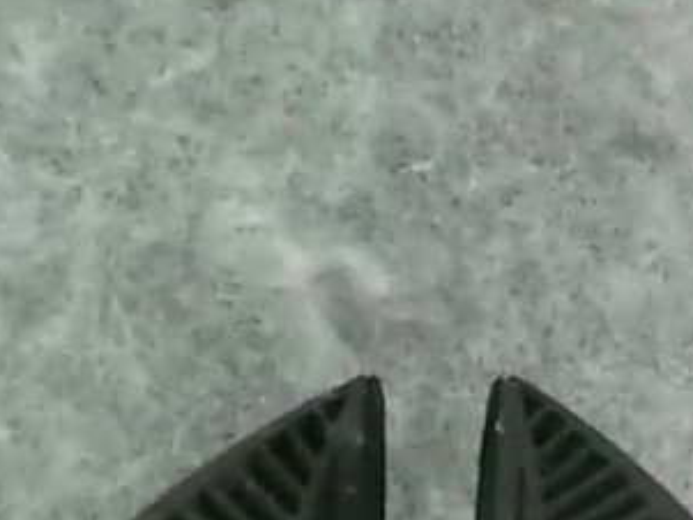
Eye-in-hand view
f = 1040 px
**distance from camera to the point at (293, 159) in m?**
From the lens, the point at (293, 159) is about 0.150 m away.

**Please determine how far apart the point at (461, 233) and the point at (496, 311) are. Measure in m.**
In the real scene, the point at (461, 233) and the point at (496, 311) are separated by 0.013 m, point to point.

**depth of the point at (496, 311)
Measure in m.**
In this image, the depth of the point at (496, 311) is roughly 0.151 m.

**the depth at the point at (401, 113) in m?**
Judging by eye, the point at (401, 113) is 0.153 m from the camera.

**Could you check if the point at (157, 491) is closer to the camera than 0.2 m?**
Yes

**How far into the scene is the point at (461, 233), counting from the camera in m?**
The point at (461, 233) sits 0.152 m from the camera.

**what is distance of the point at (180, 166) to the camera
Measure in m.**
Seen from the camera, the point at (180, 166) lies at a depth of 0.147 m.

